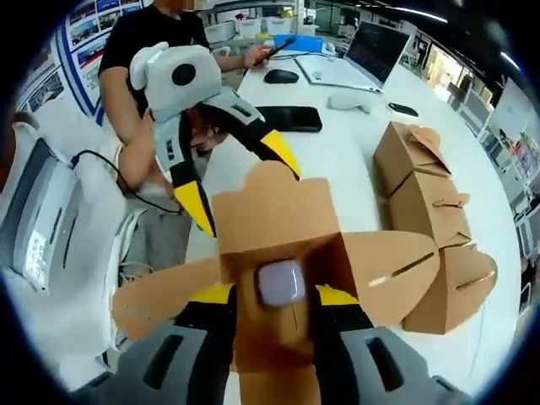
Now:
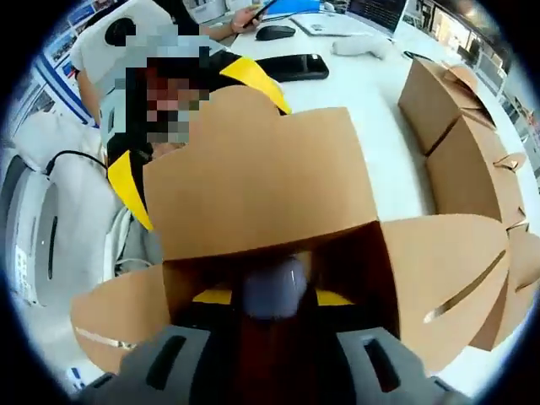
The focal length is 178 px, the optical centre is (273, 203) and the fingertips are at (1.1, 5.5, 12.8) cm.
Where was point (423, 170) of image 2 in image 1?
[383, 209]
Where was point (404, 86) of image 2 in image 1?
[379, 142]
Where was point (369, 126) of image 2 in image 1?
[346, 175]
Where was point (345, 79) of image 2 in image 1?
[334, 133]
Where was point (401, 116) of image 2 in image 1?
[373, 166]
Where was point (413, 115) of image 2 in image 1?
[382, 165]
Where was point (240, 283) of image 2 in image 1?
[255, 276]
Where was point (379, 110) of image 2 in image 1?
[356, 161]
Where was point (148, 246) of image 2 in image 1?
[149, 253]
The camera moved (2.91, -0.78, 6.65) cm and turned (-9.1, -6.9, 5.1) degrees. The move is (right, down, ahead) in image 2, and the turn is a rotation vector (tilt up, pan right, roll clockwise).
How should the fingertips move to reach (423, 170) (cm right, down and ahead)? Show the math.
In image 1: (383, 209)
Lens distortion: too large to triangulate
Depth ≈ 13.9 cm
Right of the camera ≈ 16.2 cm
Down from the camera ≈ -3.7 cm
From the fingertips = (right, down, depth) − fingertips = (16.2, -3.7, 13.9) − (1.1, 5.5, 12.8) = (15.1, -9.2, 1.1) cm
If I closed now, would that point be between the fingertips? no
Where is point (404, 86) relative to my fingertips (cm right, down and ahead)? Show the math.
In image 1: (379, 142)
Lens distortion: too large to triangulate
Depth ≈ 14.5 cm
Right of the camera ≈ 17.2 cm
Down from the camera ≈ -15.4 cm
From the fingertips = (right, down, depth) − fingertips = (17.2, -15.4, 14.5) − (1.1, 5.5, 12.8) = (16.1, -20.9, 1.7) cm
If I closed now, would that point be between the fingertips? no
